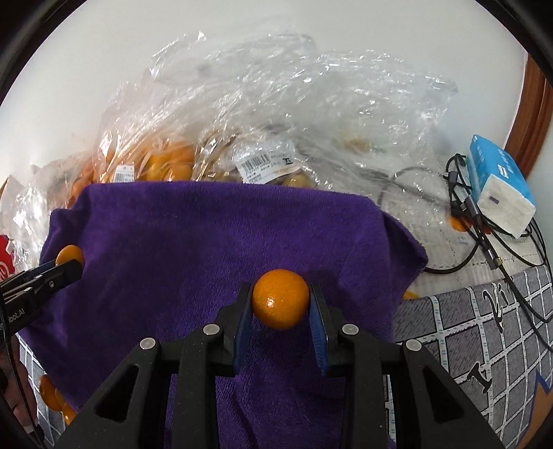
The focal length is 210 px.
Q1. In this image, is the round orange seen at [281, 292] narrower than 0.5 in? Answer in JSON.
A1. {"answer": false}

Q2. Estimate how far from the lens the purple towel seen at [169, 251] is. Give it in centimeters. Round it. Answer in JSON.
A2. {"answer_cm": 16}

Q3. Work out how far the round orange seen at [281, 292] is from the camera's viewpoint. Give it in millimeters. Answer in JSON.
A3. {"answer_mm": 102}

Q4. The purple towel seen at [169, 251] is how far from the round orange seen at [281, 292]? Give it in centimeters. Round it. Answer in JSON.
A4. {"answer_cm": 11}

